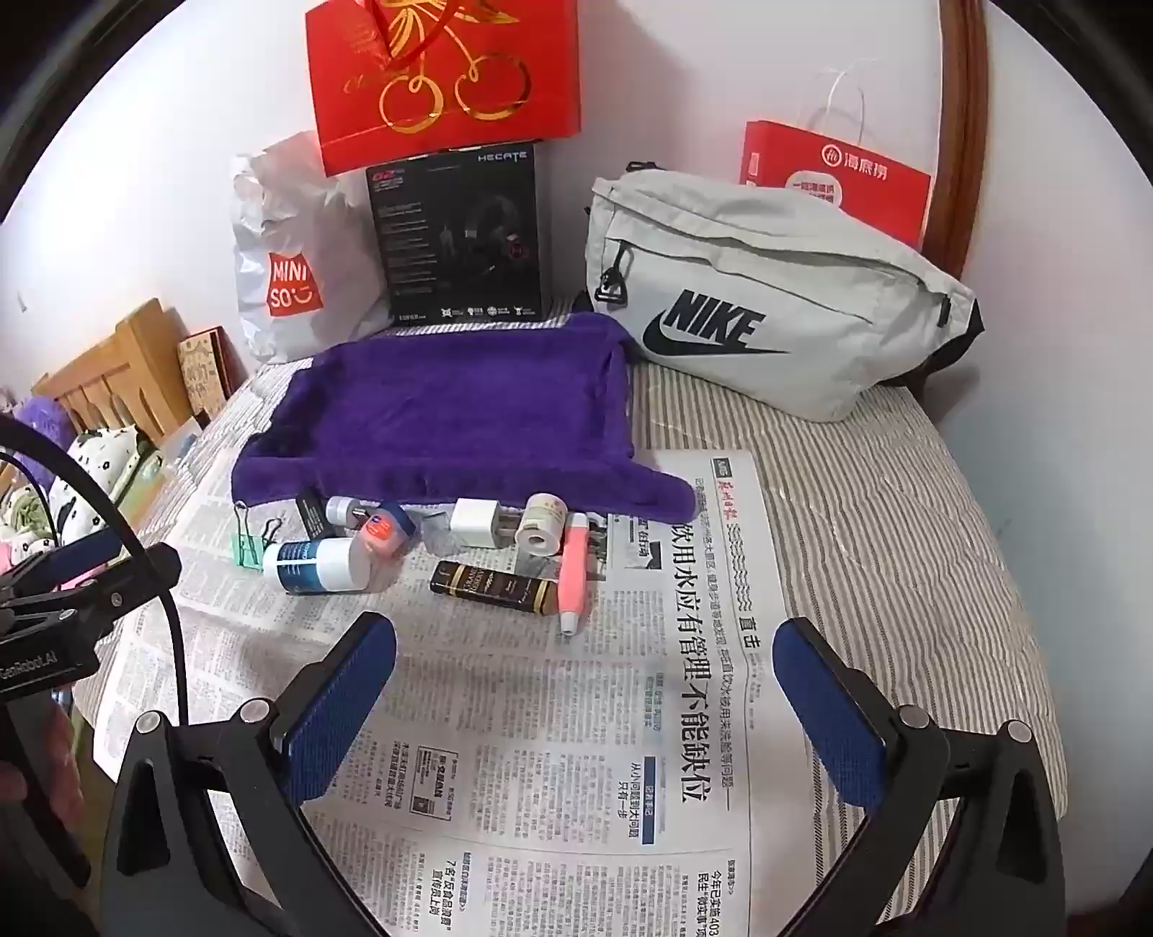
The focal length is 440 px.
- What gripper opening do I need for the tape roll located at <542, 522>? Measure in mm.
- 28 mm
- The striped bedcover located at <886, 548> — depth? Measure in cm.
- 28.8 cm
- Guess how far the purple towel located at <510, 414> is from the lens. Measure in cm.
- 39.5 cm
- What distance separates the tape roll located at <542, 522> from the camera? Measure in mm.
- 280 mm
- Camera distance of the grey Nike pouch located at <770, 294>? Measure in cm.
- 34.4 cm
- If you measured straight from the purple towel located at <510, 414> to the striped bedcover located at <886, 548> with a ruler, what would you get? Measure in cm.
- 34.1 cm
